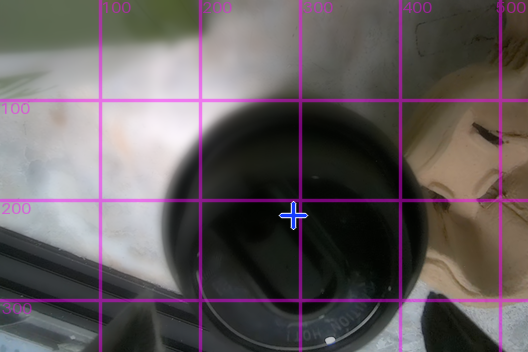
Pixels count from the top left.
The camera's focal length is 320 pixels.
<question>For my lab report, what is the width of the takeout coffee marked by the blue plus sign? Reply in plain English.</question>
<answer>Something like 8.0 cm.</answer>
